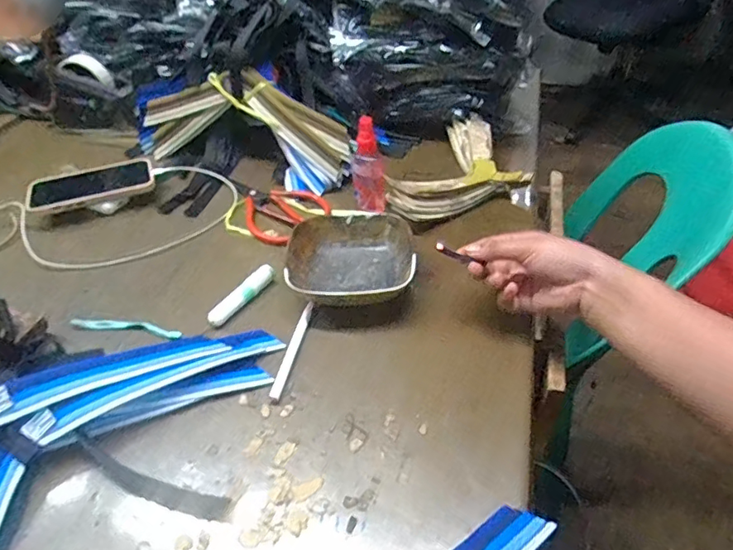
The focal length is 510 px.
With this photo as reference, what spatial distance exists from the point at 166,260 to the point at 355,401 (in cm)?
29.8

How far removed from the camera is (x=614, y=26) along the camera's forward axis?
2286mm

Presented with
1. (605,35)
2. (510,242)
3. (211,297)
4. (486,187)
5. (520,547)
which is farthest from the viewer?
(605,35)

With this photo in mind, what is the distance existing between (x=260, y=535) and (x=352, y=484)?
0.237 ft

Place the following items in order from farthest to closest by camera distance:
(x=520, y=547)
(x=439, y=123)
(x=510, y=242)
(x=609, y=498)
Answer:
1. (x=609, y=498)
2. (x=439, y=123)
3. (x=510, y=242)
4. (x=520, y=547)

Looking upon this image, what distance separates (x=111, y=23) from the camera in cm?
85.5

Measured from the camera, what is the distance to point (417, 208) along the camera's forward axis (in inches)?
24.11

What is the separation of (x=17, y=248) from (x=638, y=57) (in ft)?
8.455

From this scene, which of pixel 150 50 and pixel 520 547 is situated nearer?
pixel 520 547

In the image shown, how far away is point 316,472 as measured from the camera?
15.29 inches

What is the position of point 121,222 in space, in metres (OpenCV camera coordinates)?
(-0.316, -0.068, 0.663)

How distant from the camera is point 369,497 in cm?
37.3

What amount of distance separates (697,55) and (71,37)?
2.378 meters

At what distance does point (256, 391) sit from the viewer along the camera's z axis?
443 mm

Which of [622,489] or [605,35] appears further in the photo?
[605,35]

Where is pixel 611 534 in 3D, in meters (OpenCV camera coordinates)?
(0.498, 0.527, 1.045)

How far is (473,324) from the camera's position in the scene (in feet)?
1.624

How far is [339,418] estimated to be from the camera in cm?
42.2

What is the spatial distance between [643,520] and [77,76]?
132.3cm

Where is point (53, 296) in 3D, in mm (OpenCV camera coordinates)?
(-330, 23, 543)

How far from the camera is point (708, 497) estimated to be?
1.038 m

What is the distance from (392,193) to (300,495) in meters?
0.361

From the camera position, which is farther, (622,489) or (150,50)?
(622,489)
